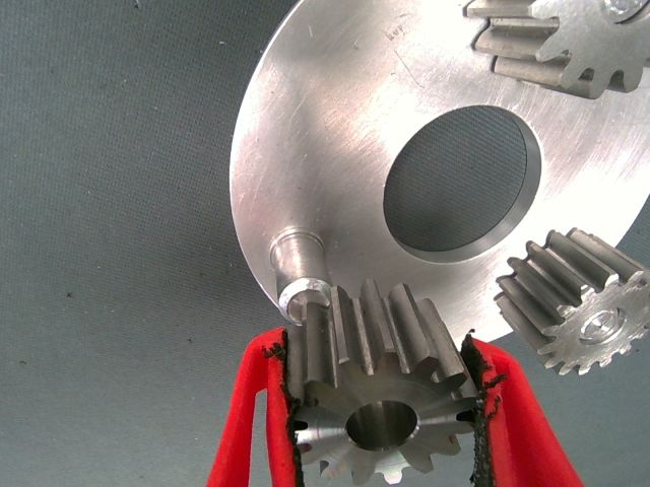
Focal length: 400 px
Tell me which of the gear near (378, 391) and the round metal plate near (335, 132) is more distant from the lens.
The round metal plate
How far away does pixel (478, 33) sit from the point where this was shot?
Roughly 99 mm
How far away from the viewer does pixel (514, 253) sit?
Roughly 140 mm
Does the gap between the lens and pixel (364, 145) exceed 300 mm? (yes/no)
No
